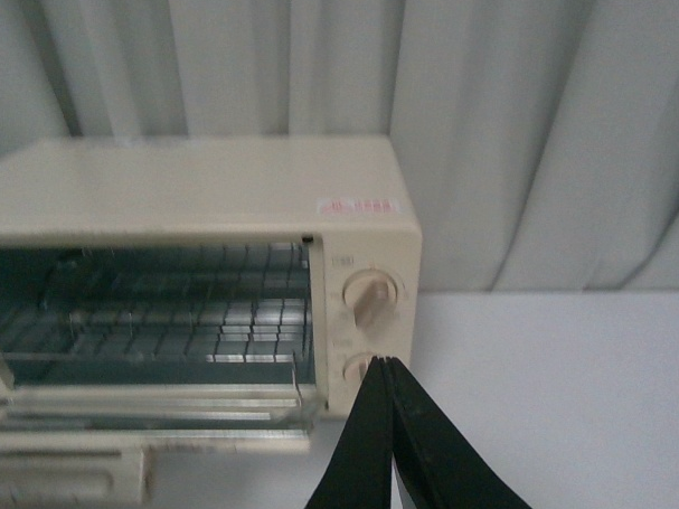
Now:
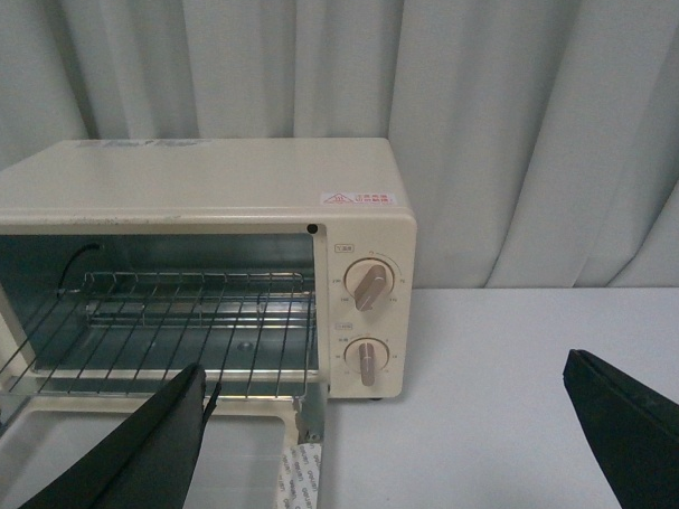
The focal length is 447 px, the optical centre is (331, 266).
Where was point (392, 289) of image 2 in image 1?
[394, 303]
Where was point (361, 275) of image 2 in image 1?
[361, 289]
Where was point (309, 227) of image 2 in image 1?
[304, 238]
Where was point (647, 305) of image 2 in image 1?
[661, 310]
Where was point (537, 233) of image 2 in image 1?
[547, 235]
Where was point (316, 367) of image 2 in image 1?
[312, 381]
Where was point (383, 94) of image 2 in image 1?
[384, 88]
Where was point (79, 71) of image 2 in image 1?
[59, 64]
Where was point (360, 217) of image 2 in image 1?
[360, 227]
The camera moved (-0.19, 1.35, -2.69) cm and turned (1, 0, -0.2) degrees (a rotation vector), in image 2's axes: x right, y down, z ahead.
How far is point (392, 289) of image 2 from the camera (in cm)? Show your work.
In image 1: (394, 303)
Lens distortion: small
With the camera's turn undone = (394, 303) rotated by (-1, 0, 0.2) degrees = (394, 311)
Shift in y = 311 − 289 = 22 px
Pixels from centre = 311 − 266 = 45 px
Depth = (focal length × move down − pixels from centre × move ahead) / shift = (447 × 1.35 − 45 × (-2.69)) / 22 = (603.45 − (-121.05)) / 22 = 724.5 / 22 = 32.9 cm
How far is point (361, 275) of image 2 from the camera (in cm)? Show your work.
In image 1: (361, 289)
Lens distortion: small
With the camera's turn undone = (361, 289) rotated by (-1, 0, 0.2) degrees = (361, 297)
Shift in y = 297 − 275 = 22 px
Pixels from centre = 297 − 266 = 31 px
Depth = (focal length × move down − pixels from centre × move ahead) / shift = (447 × 1.35 − 31 × (-2.69)) / 22 = (603.45 − (-83.39)) / 22 = 686.84 / 22 = 31.2 cm
